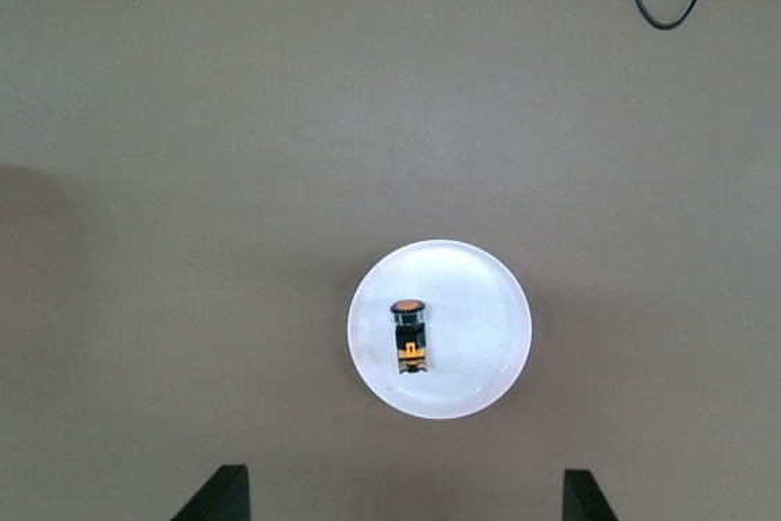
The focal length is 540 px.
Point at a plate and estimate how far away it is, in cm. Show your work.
Pixel: (478, 319)
Edges: (348, 329), (531, 329)
Apparent size = 531 - 348 = 183 px
Physical size: about 18.5 cm
Depth = focal length * physical size / apparent size = 540 * 18.5 / 183 = 54.6 cm
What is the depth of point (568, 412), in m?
0.572
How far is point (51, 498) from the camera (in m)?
0.584
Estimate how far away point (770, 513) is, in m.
0.591
